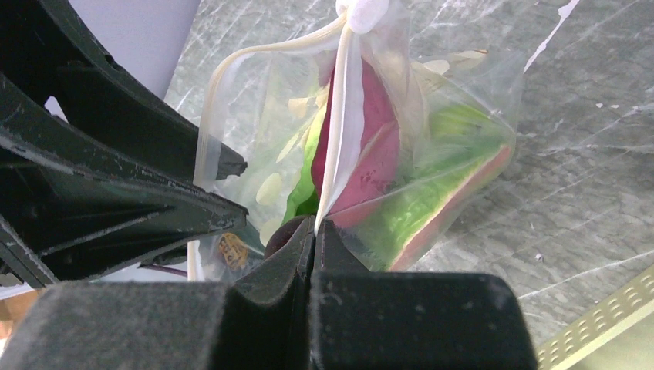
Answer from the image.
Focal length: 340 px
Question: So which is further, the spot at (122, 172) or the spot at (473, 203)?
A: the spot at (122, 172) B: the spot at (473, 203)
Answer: B: the spot at (473, 203)

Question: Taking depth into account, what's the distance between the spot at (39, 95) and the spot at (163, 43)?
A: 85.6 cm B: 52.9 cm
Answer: B: 52.9 cm

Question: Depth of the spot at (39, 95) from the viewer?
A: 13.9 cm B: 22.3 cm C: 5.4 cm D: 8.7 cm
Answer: A: 13.9 cm

